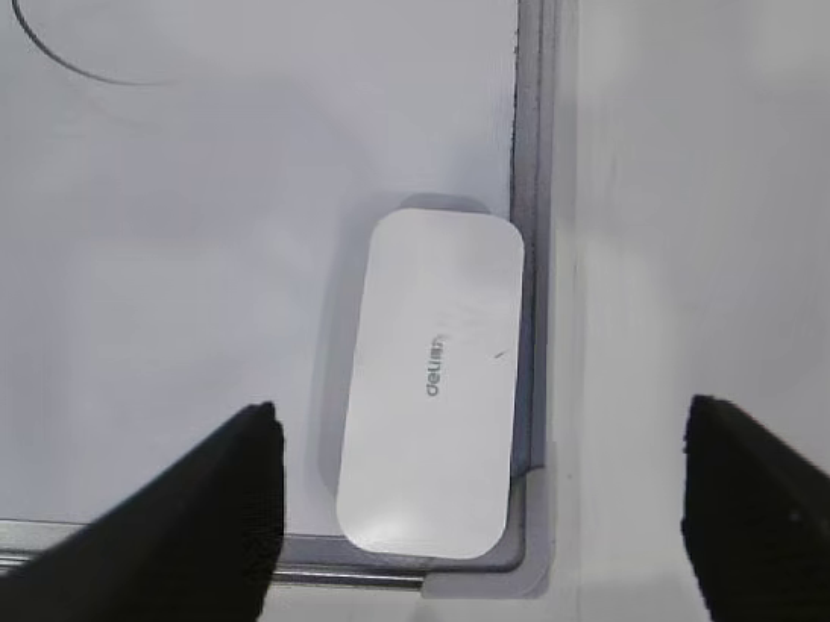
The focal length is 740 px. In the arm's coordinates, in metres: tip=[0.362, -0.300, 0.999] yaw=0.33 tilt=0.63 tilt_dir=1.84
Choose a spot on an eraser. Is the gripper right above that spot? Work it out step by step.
Eraser: at (430, 381)
Going straight down, the gripper lands at: (456, 448)
Error right in the picture ≈ -0.010 m
Error up in the picture ≈ 0.024 m
Picture right, in the arm's axes = (cos(yaw), sin(yaw)) = (cos(0.33), sin(0.33)) = (0.946, 0.324)
Picture up, in the arm's axes = (-sin(yaw), cos(yaw)) = (-0.324, 0.946)
Move = error right × picture right + error up × picture up = -0.010 × (0.946, 0.324) + 0.024 × (-0.324, 0.946) = (-0.017, 0.019) m
Goal = tip + move = (0.362, -0.300) + (-0.017, 0.019) = (0.345, -0.281) m
Length of the move = √((-0.017)² + 0.019²) = 0.025 m
Lined up (within 0.02 m)? 0.025 ≥ 0.02, so no
